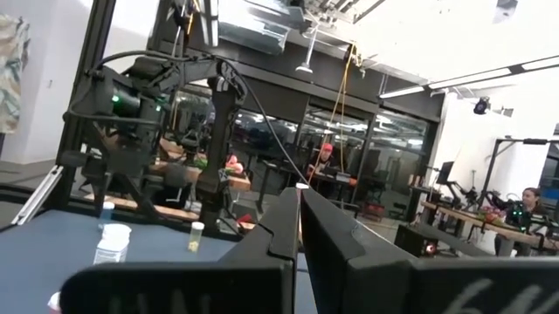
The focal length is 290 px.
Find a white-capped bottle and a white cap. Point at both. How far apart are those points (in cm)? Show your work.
White-capped bottle: at (111, 249), depth ≈ 45.2 cm
White cap: at (198, 226), depth ≈ 64.3 cm
Offset across the image ≈ 8.8 cm
Depth offset = 64.3 - 45.2 = 19.1 cm
Total distance = sqrt(offset across the image^2 + depth offset^2) = sqrt(8.8^2 + 19.1^2) = 21.0 cm
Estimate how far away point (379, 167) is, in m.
4.747
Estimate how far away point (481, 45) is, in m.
3.270
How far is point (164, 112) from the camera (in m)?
0.498
